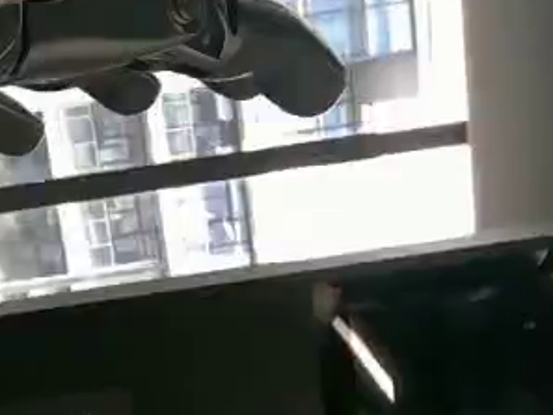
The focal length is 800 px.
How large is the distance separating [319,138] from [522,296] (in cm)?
206.9

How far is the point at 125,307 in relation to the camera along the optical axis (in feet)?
1.36

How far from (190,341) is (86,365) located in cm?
5.8

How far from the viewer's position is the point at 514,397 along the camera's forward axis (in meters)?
0.45

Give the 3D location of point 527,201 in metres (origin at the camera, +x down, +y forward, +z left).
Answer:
(-0.006, 2.353, -0.673)

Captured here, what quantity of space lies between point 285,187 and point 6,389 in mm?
2122

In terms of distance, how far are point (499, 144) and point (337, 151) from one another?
45.0cm

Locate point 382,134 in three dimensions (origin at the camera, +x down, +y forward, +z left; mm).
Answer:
(-208, 2503, -300)

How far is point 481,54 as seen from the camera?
7.583 ft

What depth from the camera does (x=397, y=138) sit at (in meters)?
2.50

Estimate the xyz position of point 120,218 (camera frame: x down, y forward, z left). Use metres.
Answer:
(0.034, 2.479, 0.492)

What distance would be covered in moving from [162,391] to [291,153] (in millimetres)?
2093

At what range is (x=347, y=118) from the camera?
250.8 centimetres

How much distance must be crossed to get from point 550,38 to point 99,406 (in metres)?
2.13

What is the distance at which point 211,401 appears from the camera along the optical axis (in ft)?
1.40

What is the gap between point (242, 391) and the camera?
42.9 cm

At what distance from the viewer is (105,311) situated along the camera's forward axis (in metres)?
0.41

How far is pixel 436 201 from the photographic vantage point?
8.449 feet
